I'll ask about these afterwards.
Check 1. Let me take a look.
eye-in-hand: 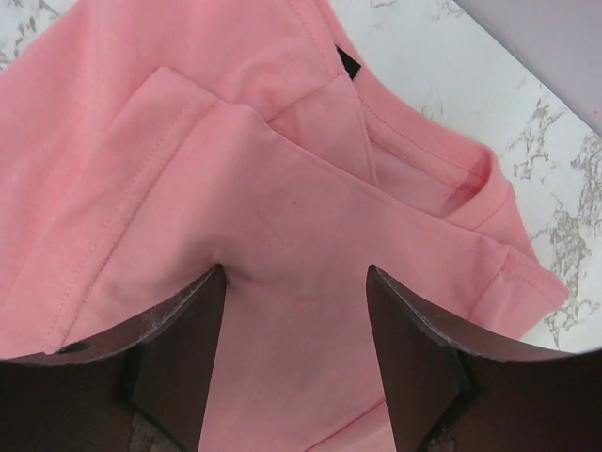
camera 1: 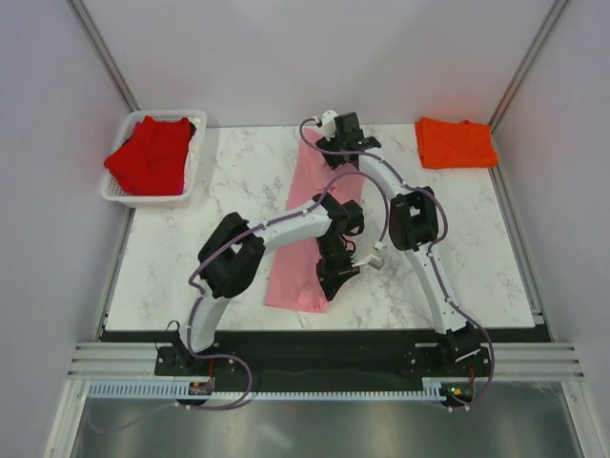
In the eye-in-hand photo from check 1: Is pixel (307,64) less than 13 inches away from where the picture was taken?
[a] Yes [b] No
a
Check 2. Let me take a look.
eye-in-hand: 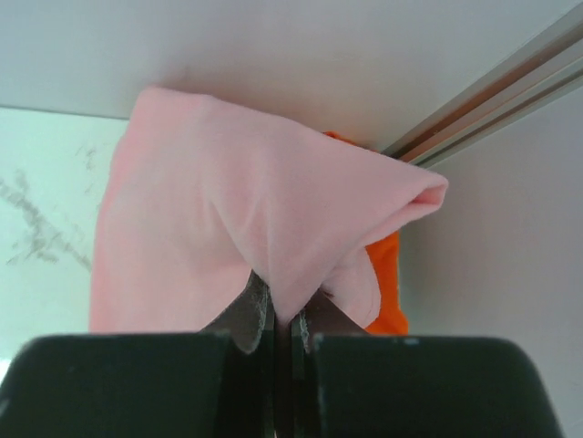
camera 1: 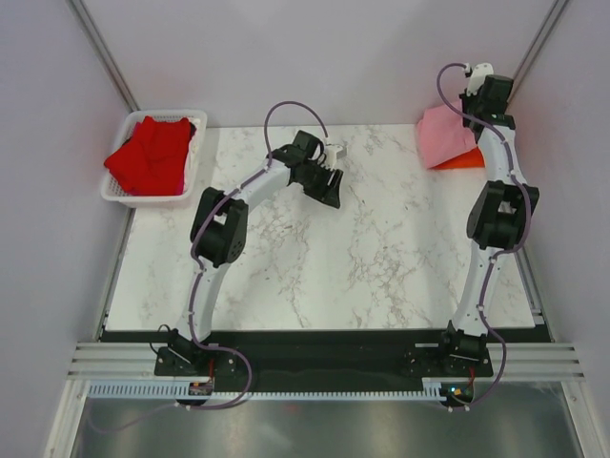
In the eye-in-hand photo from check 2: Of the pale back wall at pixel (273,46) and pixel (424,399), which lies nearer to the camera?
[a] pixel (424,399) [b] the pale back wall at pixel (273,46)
a
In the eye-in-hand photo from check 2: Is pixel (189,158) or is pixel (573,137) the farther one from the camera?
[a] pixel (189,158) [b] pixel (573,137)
b
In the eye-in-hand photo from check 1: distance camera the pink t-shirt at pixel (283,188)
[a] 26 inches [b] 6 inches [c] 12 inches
b
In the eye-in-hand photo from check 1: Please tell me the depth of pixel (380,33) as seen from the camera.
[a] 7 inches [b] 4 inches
a
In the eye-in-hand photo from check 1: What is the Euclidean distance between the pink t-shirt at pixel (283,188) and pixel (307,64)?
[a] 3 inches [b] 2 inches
b
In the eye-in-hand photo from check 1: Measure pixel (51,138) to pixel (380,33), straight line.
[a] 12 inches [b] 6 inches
b
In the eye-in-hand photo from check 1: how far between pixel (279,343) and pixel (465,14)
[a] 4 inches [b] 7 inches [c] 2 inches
b
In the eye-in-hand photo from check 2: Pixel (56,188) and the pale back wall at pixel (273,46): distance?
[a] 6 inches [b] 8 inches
b
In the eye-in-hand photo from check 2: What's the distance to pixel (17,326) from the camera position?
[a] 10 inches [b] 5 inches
a
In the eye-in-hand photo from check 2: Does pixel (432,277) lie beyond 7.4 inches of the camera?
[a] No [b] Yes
b
